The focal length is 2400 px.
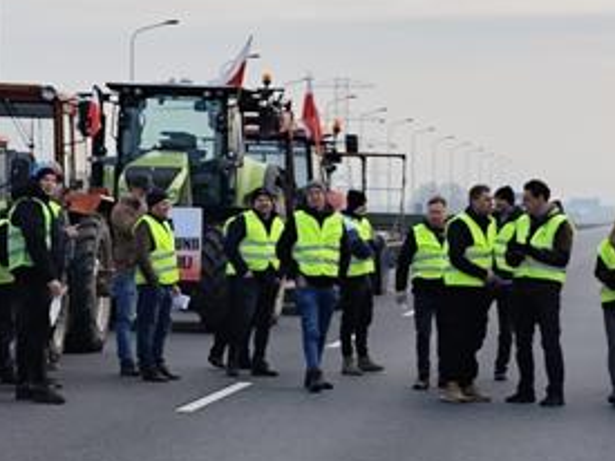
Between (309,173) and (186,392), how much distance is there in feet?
52.3

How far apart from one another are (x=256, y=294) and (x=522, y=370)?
135 inches

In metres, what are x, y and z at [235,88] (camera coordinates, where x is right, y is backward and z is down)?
(-0.90, -30.19, -1.79)

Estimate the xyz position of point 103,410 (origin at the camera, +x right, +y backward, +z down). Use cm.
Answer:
(-157, -1844, 139)

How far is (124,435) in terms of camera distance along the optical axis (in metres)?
16.4

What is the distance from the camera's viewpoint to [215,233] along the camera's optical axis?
28539 millimetres

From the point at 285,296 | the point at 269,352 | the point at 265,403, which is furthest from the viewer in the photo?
the point at 285,296

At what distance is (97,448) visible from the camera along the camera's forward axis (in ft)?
50.6

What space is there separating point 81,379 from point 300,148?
14287 millimetres

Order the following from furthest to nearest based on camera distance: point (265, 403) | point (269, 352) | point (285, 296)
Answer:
1. point (285, 296)
2. point (269, 352)
3. point (265, 403)

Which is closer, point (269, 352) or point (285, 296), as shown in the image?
point (269, 352)

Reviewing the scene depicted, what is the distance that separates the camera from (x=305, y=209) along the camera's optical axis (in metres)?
21.4

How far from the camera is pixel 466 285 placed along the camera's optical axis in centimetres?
1988

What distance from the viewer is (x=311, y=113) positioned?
37269 mm

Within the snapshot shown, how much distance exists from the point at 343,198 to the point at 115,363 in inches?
129

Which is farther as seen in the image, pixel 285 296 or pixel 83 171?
pixel 285 296

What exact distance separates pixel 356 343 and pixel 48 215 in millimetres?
5164

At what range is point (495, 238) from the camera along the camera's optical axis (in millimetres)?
20561

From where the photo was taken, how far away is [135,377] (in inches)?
871

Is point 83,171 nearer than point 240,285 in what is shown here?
No

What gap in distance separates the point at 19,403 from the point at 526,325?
4.20 m

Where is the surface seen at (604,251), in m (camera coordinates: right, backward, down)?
(2.46, -19.90, 0.18)

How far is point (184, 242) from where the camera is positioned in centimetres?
2800
